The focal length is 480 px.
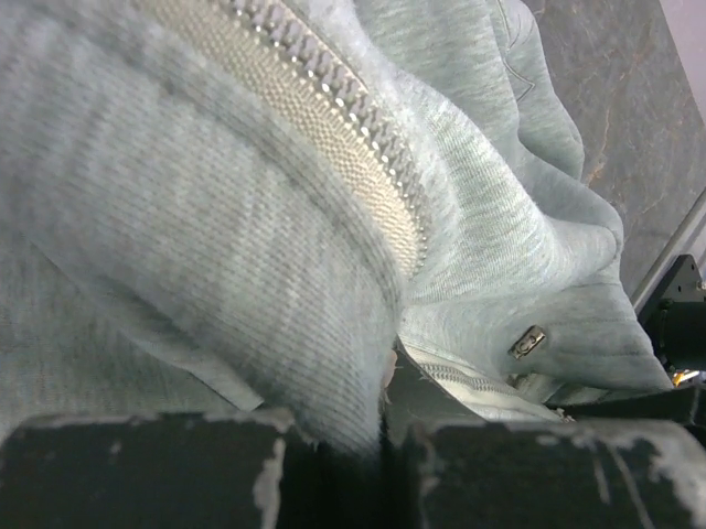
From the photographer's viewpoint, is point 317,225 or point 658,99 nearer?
point 317,225

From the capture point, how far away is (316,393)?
8.0 centimetres

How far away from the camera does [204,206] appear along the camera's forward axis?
0.07 metres

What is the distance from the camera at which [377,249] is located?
8.7 centimetres

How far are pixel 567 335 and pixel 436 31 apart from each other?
18.7 cm

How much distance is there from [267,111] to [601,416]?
257mm

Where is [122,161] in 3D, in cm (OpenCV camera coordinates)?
(-3.5, -1.6, 7.3)

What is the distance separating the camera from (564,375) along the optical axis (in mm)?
292

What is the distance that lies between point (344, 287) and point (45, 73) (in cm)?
5.5

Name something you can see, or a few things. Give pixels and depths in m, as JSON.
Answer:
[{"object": "zipper strip", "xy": [337, 99], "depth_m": 0.083}]

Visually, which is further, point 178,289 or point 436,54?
point 436,54

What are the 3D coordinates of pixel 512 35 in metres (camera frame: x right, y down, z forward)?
(0.088, -0.127, 0.259)

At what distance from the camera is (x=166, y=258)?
2.95 inches

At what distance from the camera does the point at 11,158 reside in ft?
0.24

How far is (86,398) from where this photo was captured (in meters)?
0.16

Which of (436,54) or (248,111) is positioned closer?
(248,111)

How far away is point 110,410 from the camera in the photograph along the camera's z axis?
166 mm

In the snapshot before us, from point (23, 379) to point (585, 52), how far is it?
0.48 metres
